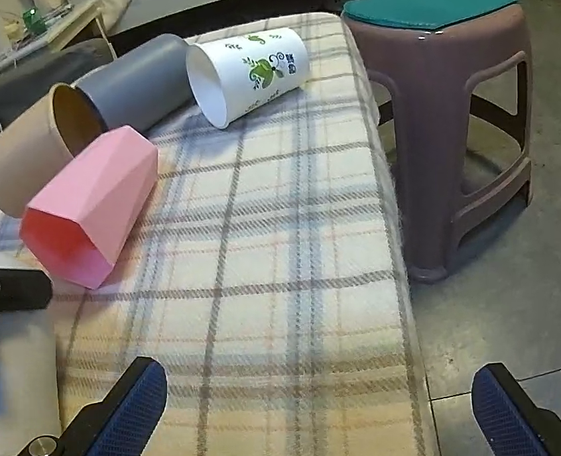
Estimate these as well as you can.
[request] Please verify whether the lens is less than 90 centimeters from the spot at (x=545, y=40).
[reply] nope
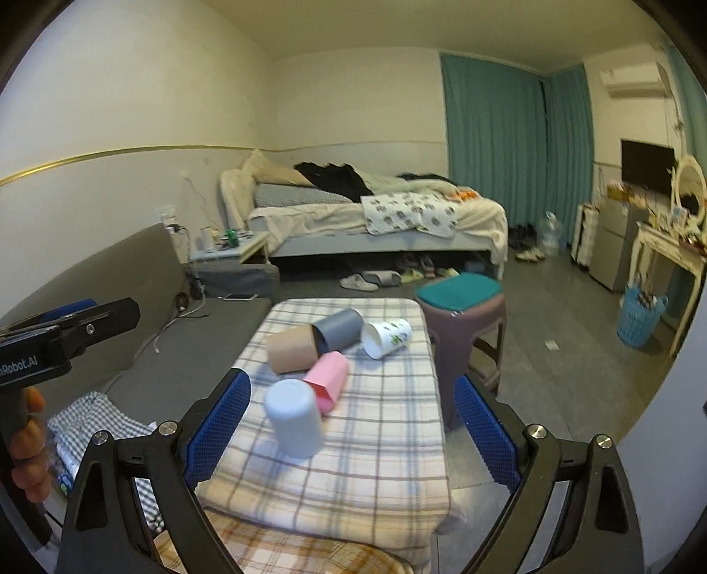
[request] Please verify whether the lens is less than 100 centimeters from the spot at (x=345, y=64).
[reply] nope
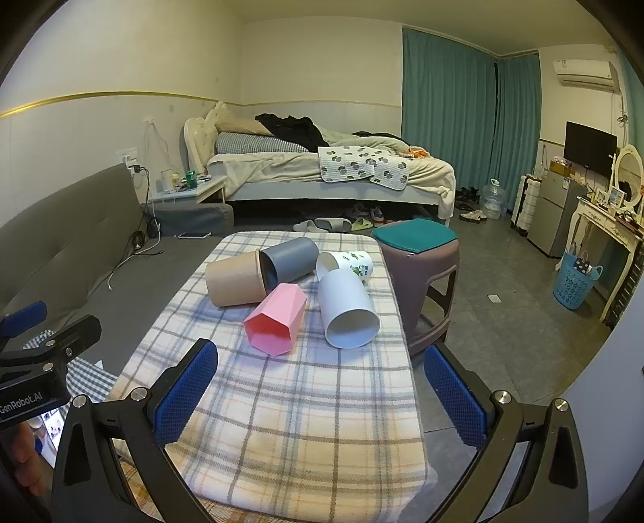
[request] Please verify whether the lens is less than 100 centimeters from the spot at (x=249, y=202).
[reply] nope
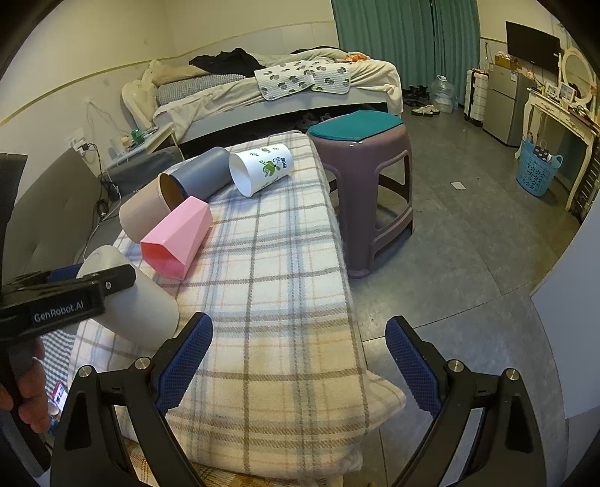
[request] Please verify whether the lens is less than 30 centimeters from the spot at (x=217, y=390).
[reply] yep
